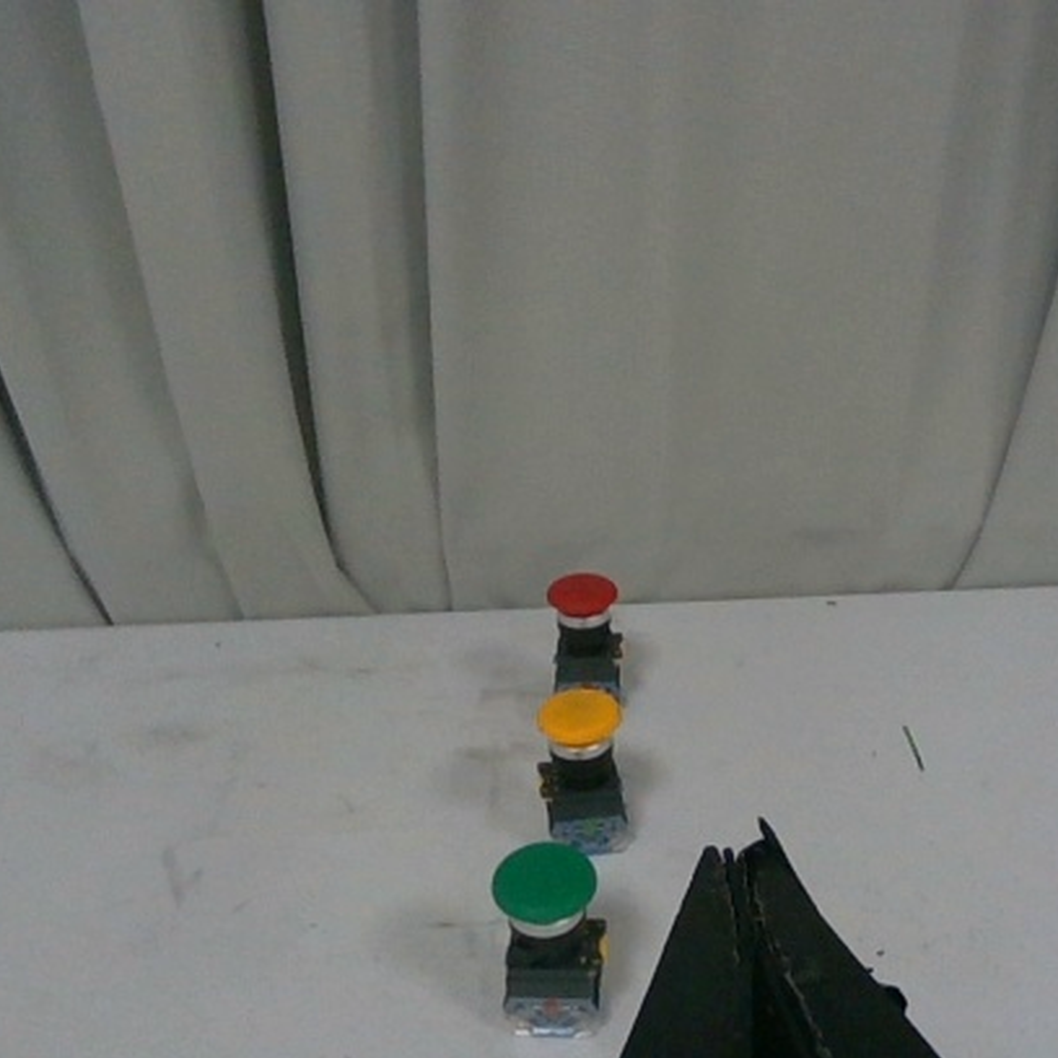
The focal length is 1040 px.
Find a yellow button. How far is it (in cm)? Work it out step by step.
Location: (576, 719)
Edges: (538, 717), (621, 717)
Span in the image = 621 - 538 = 83 px
True span ~ 3.7 cm
Distance from the camera = focal length * true span / span in the image = 1040 * 3.7 / 83 = 46.4 cm
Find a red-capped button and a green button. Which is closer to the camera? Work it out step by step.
Red-capped button: pixel (584, 595), depth ~ 55.1 cm
Green button: pixel (543, 882), depth ~ 37.4 cm
Compare the depths: 37.4 < 55.1
Closer to the camera: green button
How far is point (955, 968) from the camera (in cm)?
42.7
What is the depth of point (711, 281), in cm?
54.7
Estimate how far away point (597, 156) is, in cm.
50.9
